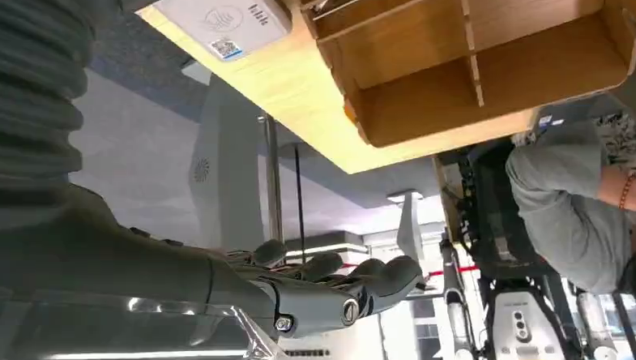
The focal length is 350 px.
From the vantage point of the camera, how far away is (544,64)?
0.886ft

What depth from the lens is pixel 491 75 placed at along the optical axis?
0.285 metres

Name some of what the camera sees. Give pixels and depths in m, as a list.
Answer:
- box (489,69): 0.287 m

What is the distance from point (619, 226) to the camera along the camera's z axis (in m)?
0.664

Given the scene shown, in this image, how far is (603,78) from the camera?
0.823ft

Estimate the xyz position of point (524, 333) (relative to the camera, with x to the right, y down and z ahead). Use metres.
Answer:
(0.943, 0.703, 1.586)

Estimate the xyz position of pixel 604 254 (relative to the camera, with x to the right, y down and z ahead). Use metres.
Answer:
(0.552, 0.143, 0.671)

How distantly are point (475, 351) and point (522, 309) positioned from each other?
358 mm

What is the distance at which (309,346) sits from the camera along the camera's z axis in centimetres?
475.8

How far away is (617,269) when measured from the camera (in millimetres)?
671

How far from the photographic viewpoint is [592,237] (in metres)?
0.675

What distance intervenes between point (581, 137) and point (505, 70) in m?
0.489

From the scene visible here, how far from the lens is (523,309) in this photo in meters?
1.615
